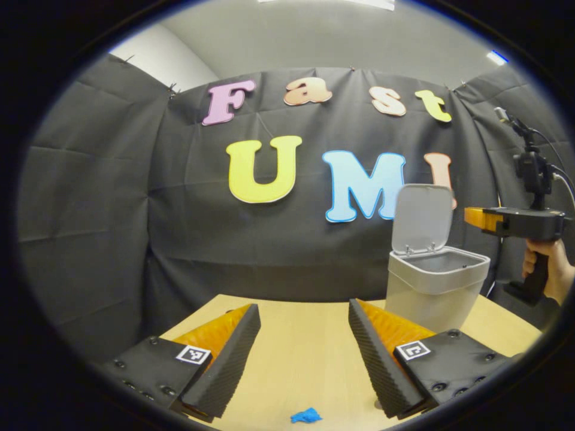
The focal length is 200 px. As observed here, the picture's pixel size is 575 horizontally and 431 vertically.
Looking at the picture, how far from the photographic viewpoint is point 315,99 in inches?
31.86

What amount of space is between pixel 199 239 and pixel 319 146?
0.73 m

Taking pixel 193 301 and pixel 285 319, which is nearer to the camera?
pixel 285 319

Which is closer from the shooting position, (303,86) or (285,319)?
(285,319)

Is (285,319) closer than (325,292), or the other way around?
(285,319)

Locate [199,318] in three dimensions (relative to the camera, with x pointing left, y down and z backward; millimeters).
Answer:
(360, 459, -603)

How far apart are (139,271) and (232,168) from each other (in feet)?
2.75

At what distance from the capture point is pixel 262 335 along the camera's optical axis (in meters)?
0.51

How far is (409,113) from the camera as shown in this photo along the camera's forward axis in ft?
2.48

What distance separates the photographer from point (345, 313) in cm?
62.1

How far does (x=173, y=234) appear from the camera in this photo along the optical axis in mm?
852

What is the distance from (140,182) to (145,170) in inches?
3.69

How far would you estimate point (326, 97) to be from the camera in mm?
805

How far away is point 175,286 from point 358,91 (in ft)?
5.12

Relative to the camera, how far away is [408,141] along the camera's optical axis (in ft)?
2.47

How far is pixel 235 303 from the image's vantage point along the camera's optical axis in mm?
764

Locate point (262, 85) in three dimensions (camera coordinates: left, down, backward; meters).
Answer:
(0.153, -0.835, -0.838)

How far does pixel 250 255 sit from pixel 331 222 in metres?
0.39

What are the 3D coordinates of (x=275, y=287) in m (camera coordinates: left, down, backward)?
(0.057, 0.364, -0.796)

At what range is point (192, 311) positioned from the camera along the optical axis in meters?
0.84

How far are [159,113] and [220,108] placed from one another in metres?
0.49
